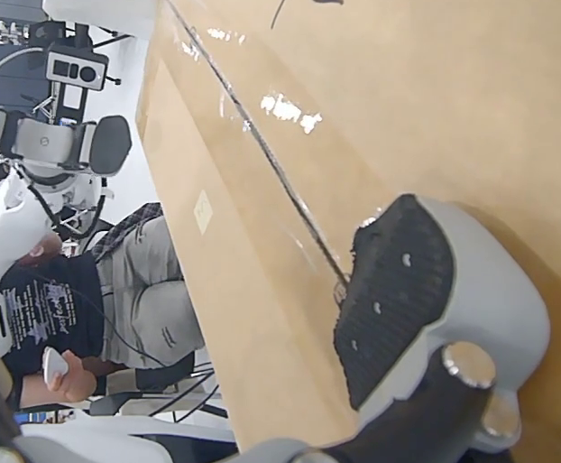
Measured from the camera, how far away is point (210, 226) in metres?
0.224

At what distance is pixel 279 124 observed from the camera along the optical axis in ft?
0.542

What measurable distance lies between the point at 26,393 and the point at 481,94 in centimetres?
100.4

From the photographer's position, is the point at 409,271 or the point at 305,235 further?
the point at 305,235

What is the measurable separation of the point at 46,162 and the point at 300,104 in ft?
1.071

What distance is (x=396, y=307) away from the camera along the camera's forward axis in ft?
0.289

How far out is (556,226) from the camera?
88mm

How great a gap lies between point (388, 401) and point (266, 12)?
14.1 cm

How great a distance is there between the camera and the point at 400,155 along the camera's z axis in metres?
0.117

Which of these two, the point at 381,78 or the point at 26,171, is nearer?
the point at 381,78

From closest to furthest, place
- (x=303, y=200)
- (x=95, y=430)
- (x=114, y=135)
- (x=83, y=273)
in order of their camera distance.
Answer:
(x=303, y=200) < (x=114, y=135) < (x=95, y=430) < (x=83, y=273)

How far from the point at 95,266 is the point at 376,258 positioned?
1.119 m

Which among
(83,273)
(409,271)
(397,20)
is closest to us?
(409,271)

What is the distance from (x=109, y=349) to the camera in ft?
3.426

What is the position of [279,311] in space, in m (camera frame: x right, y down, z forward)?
(-0.002, 0.032, 0.175)

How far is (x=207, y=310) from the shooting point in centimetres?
23.3

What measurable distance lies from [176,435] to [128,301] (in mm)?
502

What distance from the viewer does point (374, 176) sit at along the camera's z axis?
13.2 cm

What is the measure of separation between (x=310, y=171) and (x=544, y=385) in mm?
86

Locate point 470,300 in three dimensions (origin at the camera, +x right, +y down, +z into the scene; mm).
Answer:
(31, 12, 81)

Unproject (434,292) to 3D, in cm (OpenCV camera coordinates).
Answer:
(2.6, 1.1, 8.3)

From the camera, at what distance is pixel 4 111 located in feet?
1.125

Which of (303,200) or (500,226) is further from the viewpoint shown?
(303,200)
